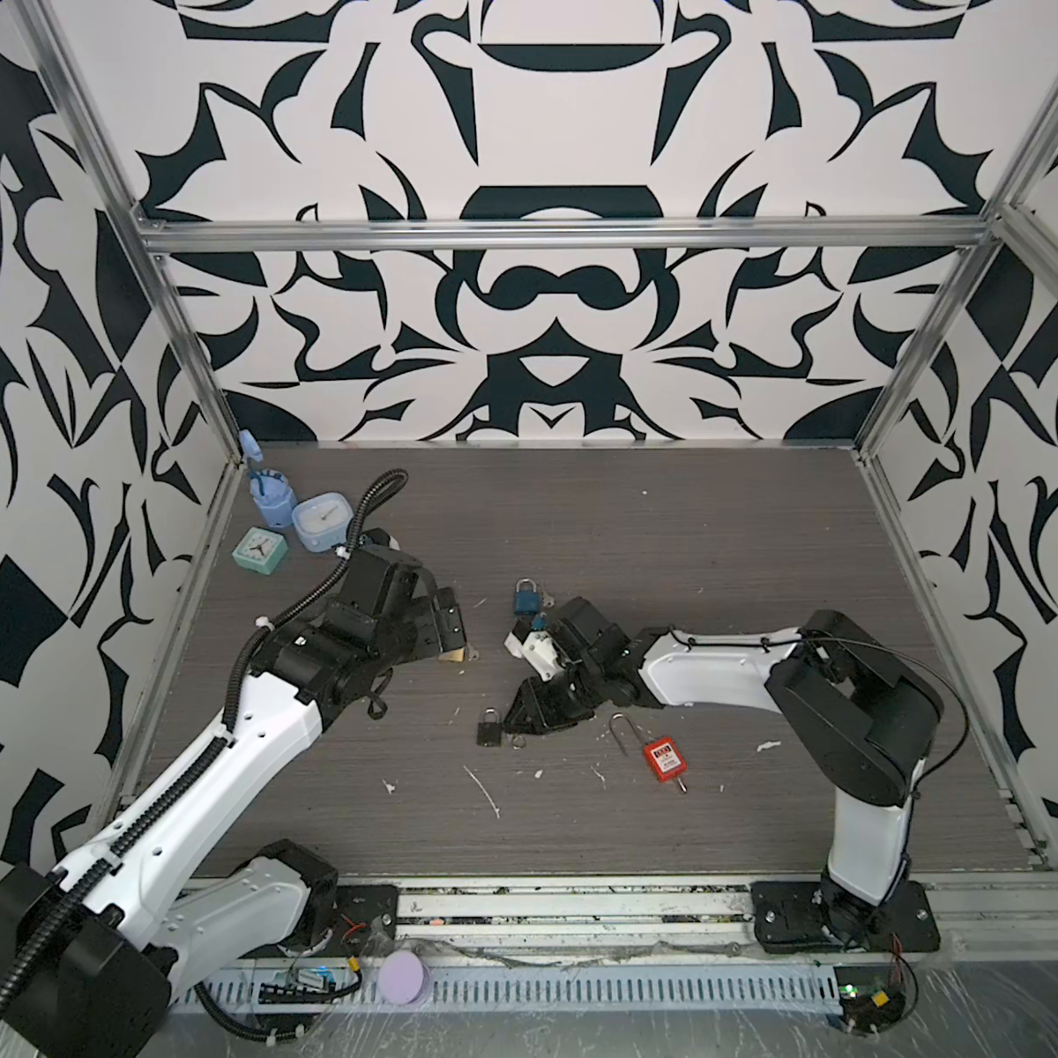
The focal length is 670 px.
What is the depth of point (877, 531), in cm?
115.7
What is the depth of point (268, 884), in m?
0.610
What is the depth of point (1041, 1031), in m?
0.693
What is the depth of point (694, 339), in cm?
111.3
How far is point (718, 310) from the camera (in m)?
1.084
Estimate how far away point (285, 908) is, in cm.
61.9
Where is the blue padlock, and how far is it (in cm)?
(525, 603), 101.7 cm
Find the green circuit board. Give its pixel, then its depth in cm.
(307, 985), 72.0 cm
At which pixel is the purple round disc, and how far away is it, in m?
(403, 979), 0.643 m
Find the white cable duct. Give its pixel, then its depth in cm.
(203, 991), 70.6 cm
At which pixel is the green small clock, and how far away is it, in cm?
(259, 549), 105.7 cm
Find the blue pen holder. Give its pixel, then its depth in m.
(274, 495), 1.061 m
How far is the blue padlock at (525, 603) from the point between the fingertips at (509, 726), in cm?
19.5
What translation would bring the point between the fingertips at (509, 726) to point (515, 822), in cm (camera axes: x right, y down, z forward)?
0.9, 9.9, -6.3
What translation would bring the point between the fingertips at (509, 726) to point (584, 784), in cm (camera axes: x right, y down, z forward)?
9.8, 6.6, -3.0
